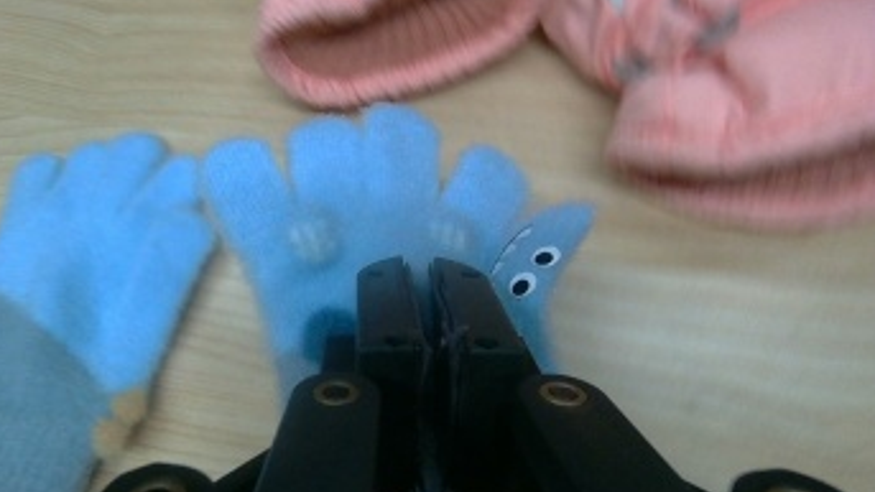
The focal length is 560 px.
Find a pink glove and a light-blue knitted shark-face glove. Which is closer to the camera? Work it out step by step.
Pink glove: pixel (371, 39), depth ≈ 18.5 cm
Light-blue knitted shark-face glove: pixel (62, 330), depth ≈ 16.3 cm
Depths: 16.3 < 18.5
Closer to the camera: light-blue knitted shark-face glove
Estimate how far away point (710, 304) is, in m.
0.158
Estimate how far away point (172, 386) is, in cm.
16.5
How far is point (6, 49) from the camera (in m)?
0.243
